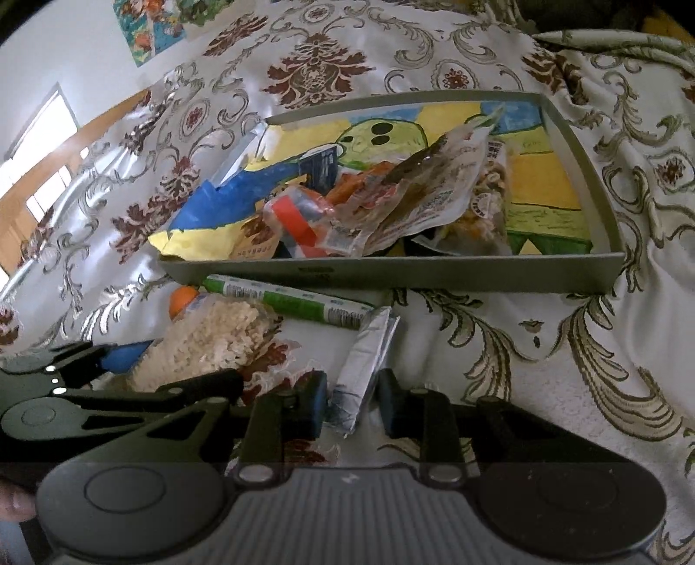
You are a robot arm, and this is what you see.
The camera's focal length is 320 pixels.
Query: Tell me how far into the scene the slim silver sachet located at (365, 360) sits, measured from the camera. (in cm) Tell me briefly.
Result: Maybe 16.1 cm.
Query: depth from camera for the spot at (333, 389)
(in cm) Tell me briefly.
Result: Around 15.4 cm.
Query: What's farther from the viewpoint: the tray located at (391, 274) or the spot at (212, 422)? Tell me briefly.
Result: Looks like the tray located at (391, 274).
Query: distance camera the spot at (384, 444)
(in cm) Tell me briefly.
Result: 13.4 cm from the camera.
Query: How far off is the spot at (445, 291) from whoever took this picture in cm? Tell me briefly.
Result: The camera is 18.7 cm from the spot at (445, 291).
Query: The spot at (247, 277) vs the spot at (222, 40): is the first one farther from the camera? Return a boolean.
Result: False
